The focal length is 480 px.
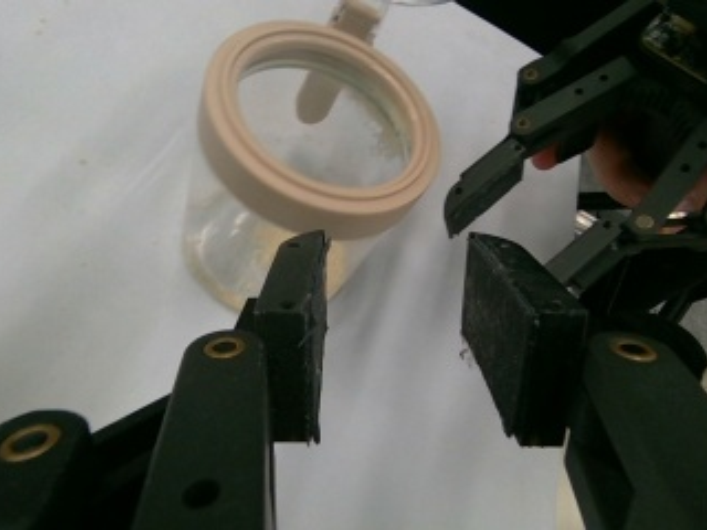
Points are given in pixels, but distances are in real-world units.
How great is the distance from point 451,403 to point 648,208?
0.12 meters

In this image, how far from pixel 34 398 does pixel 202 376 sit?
140mm

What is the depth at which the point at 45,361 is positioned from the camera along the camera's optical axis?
173mm

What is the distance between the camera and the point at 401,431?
21.4cm

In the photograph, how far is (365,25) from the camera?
176mm

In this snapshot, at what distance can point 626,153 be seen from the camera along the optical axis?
0.699 ft

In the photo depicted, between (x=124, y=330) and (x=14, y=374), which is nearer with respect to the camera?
(x=14, y=374)

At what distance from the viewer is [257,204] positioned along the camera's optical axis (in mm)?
141

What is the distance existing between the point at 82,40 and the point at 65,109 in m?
0.05

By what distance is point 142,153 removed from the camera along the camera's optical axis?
22.5 cm

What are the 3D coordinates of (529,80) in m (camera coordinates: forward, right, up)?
(0.189, 0.069, 0.073)

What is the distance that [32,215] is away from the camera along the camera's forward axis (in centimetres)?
19.4

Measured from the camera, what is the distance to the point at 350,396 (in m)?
0.21

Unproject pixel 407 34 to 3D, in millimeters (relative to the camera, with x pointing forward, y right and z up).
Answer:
(343, 39, 166)

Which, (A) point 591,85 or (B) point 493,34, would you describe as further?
(B) point 493,34

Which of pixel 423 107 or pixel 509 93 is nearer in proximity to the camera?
pixel 423 107

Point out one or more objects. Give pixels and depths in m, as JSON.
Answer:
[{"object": "beige collar", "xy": [323, 142], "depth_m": 0.273}]

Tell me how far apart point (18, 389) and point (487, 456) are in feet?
0.64
